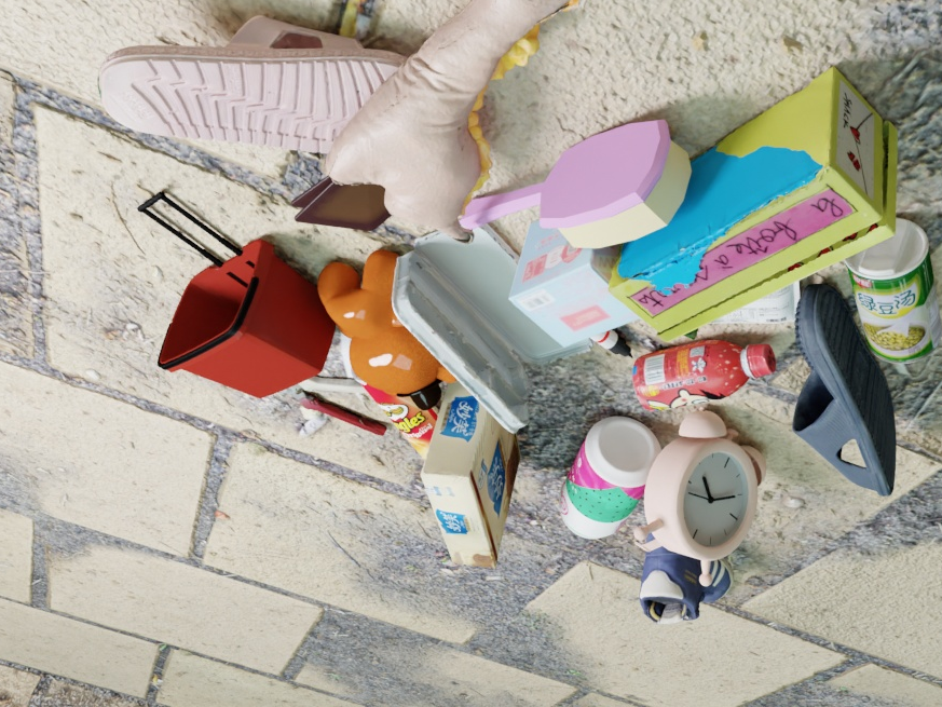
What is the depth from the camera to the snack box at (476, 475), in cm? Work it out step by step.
Edge pixels: (485, 409), (451, 560)
Real size across the line of sight ≈ 17.3 cm
Size in pixels = √((485 − 451)² + (560 − 409)²) = 155 px
Focal length ≈ 990 px
Distance from the camera = focal length × real size / size in pixels = 990 × 17.3 / 155 = 110.5 cm
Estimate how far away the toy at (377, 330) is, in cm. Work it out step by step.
Edge pixels: (368, 256), (436, 405)
Real size across the line of sight ≈ 16.5 cm
Size in pixels = √((436 − 368)² + (405 − 256)²) = 164 px
Distance from the camera = focal length × real size / size in pixels = 990 × 16.5 / 164 = 99.6 cm
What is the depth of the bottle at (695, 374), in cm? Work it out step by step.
Edge pixels: (632, 386), (774, 354)
Real size across the line of sight ≈ 14.4 cm
Size in pixels = √((774 − 632)² + (386 − 354)²) = 146 px
Distance from the camera = focal length × real size / size in pixels = 990 × 14.4 / 146 = 97.6 cm
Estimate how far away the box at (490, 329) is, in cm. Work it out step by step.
Edge pixels: (397, 258), (528, 396)
Real size across the line of sight ≈ 18.3 cm
Size in pixels = √((528 − 397)² + (396 − 258)²) = 190 px
Distance from the camera = focal length × real size / size in pixels = 990 × 18.3 / 190 = 95.4 cm
